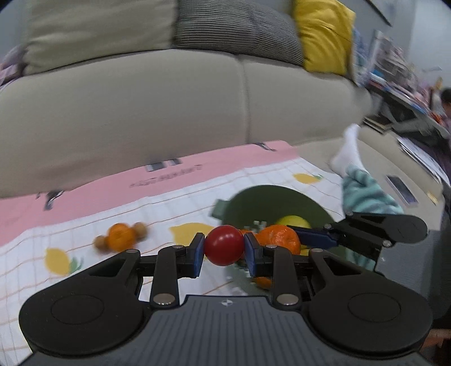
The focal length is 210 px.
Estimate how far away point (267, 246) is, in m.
0.11
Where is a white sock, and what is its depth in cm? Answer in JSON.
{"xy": [347, 152], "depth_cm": 58.0}
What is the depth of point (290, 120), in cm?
68.0
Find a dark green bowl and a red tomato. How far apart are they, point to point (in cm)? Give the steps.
Dark green bowl: pixel (270, 197), depth: about 35.3 cm
Red tomato: pixel (223, 245), depth: about 13.5 cm
Gap across the image: about 7.9 cm
Depth gap = 35.3 - 13.5 = 21.8 cm
Distance = sqrt(gap across the image^2 + depth gap^2) = sqrt(7.9^2 + 21.8^2) = 23.2 cm
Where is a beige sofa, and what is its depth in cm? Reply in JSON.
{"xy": [141, 98], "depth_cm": 43.2}
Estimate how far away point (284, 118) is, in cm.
66.8
